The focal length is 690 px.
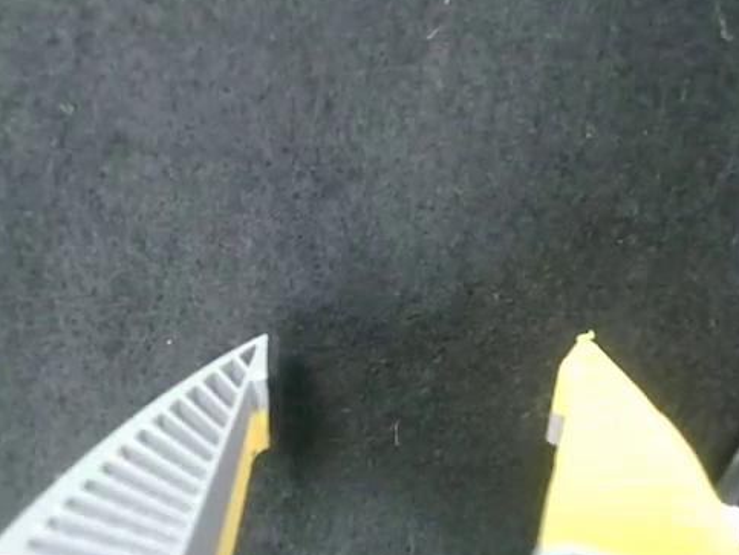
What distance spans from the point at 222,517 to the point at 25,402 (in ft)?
0.181

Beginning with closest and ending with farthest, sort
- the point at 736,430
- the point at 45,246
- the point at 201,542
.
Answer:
the point at 201,542 → the point at 45,246 → the point at 736,430

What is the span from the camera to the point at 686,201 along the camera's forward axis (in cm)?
14.1

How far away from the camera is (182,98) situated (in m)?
0.126

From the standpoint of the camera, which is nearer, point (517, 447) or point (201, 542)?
point (201, 542)

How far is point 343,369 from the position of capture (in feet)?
0.442

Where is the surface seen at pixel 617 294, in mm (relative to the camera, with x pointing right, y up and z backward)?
(48, -3, -141)

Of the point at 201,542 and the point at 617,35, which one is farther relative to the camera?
the point at 617,35

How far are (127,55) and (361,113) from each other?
1.76 inches

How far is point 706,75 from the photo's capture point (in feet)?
0.457

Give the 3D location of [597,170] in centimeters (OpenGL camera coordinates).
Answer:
(4.4, 2.1, -13.8)

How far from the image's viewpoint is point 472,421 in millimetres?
139

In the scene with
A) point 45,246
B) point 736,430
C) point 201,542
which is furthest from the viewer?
point 736,430

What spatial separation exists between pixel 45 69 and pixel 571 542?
11.3 centimetres

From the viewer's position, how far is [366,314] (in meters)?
0.134

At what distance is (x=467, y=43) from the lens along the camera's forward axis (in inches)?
5.21

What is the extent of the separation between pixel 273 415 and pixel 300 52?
0.069m

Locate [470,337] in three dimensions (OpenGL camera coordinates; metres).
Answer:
(0.019, -0.012, -0.138)

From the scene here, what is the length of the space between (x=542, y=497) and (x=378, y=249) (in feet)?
0.192

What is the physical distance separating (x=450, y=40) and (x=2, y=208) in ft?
0.293

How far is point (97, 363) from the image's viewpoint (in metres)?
0.128

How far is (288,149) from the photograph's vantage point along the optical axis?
0.129 m

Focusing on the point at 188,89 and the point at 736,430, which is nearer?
the point at 188,89
